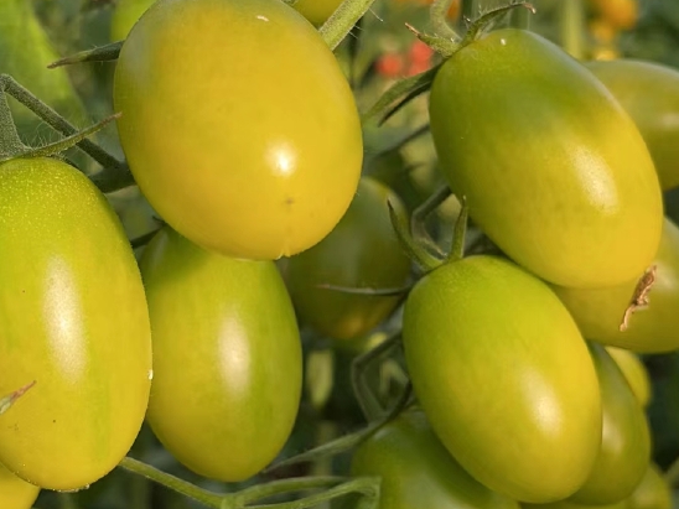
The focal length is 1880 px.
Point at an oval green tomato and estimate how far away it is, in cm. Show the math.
Pixel: (46, 321)
Opposite edges: (15, 160), (81, 487)
Size in the image = √((81 − 15)² + (487 − 160)²) = 334 px
True size ≈ 4.0 cm
Distance from the camera = focal length × true size ÷ size in the image = 1880 × 4.0 ÷ 334 = 22.5 cm
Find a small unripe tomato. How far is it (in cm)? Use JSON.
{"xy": [238, 121], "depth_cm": 22.7}
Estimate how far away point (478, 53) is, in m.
0.266
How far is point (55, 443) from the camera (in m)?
0.229
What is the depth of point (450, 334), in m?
0.266
